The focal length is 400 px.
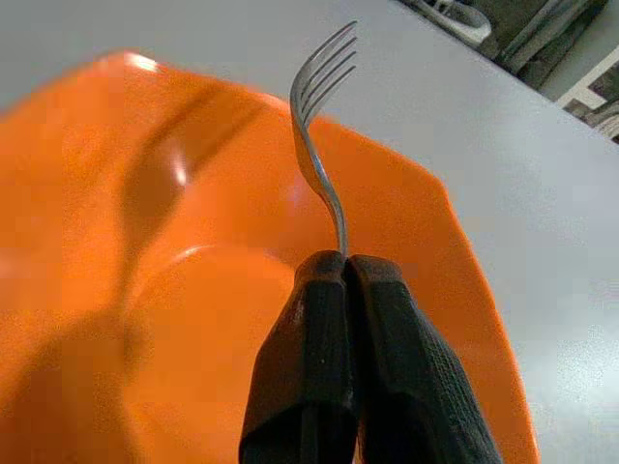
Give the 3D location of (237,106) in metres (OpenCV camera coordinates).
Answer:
(-0.030, -0.050, 0.156)

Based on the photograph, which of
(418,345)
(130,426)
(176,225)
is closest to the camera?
(418,345)

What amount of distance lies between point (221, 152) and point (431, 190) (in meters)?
0.10

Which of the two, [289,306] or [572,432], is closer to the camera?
[289,306]

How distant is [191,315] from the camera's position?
158 millimetres

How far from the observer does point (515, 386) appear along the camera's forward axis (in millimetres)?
146

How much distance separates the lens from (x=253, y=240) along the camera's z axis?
0.18m

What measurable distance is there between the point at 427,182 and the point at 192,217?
0.11 meters

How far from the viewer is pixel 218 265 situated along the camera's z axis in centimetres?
17.4

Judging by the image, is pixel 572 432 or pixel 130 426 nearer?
pixel 130 426

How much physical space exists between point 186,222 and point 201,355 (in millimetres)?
57

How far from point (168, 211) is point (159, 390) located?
0.07m

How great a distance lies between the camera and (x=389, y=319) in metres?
0.07

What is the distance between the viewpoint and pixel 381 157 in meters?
0.17

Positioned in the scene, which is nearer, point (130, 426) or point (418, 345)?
point (418, 345)

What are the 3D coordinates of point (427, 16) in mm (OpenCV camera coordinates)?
(169, -313, 565)

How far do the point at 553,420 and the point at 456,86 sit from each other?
0.34m

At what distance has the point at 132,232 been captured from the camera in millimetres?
160

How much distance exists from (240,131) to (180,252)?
0.192 feet

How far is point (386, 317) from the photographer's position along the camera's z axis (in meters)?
0.07

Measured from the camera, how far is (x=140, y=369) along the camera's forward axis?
0.14 metres

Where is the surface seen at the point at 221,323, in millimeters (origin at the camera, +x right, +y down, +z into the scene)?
(-38, 38, 161)

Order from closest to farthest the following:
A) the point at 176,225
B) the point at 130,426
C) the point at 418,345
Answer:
the point at 418,345, the point at 130,426, the point at 176,225
